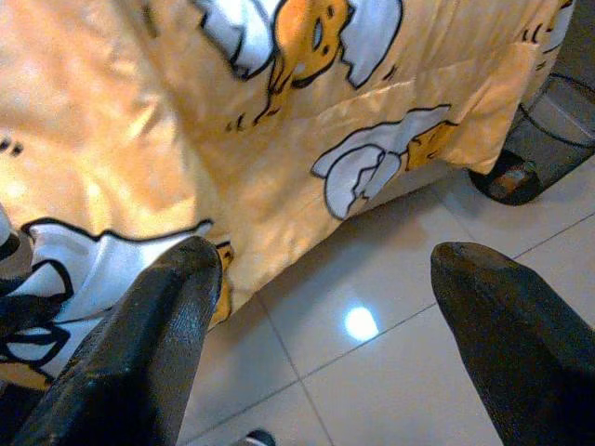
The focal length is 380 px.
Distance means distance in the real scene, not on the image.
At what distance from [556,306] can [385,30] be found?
0.420m

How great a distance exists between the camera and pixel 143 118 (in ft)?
1.018

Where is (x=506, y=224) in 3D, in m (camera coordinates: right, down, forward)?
(0.501, 0.010, 0.897)

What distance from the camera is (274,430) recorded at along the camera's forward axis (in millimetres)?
658

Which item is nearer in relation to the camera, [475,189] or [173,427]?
[173,427]

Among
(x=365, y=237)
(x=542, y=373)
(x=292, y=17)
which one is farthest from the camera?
(x=365, y=237)

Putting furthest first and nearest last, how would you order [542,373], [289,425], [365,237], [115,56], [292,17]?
[365,237] > [289,425] > [292,17] > [115,56] > [542,373]

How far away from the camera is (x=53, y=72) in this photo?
29.5 cm

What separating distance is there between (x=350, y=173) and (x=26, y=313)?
412 mm

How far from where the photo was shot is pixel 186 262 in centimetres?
8.4

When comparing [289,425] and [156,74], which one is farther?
[289,425]

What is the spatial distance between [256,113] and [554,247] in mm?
825

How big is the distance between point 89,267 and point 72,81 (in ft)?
0.490

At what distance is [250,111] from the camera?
0.384m

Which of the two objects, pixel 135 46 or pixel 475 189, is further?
pixel 475 189

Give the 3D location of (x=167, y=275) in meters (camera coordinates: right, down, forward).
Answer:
(-0.026, 0.011, 0.075)

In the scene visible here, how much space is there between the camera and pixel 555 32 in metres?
0.605

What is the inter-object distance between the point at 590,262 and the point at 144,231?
0.977m

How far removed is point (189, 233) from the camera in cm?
32.9

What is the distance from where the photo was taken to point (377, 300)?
0.789 meters

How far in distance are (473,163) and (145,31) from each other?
1.938 feet

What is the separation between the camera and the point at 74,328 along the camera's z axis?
0.942 ft

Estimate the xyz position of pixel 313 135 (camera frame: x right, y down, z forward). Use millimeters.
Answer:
(21, -105, 467)
